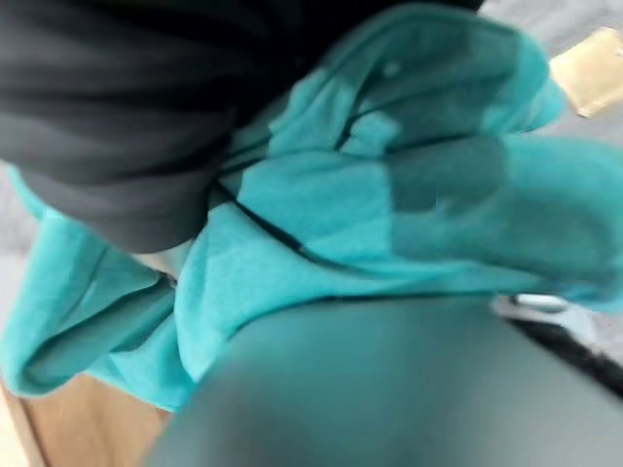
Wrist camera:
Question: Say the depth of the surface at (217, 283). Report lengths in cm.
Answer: The estimated depth of the surface at (217, 283) from the camera is 7.7cm.

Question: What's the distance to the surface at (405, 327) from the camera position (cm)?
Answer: Looking through the camera, the surface at (405, 327) is about 6.6cm away.

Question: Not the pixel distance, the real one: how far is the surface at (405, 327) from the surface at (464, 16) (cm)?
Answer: The real-world distance between the surface at (405, 327) and the surface at (464, 16) is approximately 6.9cm.

